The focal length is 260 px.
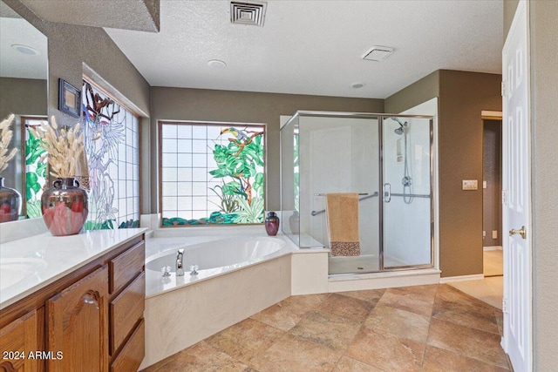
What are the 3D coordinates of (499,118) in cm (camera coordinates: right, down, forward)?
(258, -80, 310)

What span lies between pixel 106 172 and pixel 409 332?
9.44 ft

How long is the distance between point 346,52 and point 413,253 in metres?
2.36

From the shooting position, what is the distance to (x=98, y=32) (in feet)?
6.70

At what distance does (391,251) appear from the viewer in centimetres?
312

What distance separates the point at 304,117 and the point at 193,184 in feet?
5.66

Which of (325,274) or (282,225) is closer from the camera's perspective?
(325,274)

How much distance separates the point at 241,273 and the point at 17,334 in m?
1.60

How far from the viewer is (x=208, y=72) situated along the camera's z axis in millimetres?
2945

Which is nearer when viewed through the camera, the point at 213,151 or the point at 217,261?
the point at 217,261

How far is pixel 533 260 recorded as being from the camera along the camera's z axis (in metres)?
1.27

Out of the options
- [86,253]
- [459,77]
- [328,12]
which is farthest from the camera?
[459,77]

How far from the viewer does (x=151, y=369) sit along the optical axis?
1593 millimetres

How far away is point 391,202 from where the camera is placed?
10.4 ft

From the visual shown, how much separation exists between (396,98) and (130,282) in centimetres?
376

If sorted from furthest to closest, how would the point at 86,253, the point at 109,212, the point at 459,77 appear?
the point at 459,77, the point at 109,212, the point at 86,253

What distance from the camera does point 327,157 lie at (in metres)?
3.12

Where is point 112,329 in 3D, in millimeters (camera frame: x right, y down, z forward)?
(-724, 627, 1149)

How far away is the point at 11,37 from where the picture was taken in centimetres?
122

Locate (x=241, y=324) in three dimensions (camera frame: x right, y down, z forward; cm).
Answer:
(-30, 111, 211)

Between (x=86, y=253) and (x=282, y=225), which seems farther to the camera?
(x=282, y=225)

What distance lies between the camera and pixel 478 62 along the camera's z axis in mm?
2721

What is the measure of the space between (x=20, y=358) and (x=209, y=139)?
10.2ft
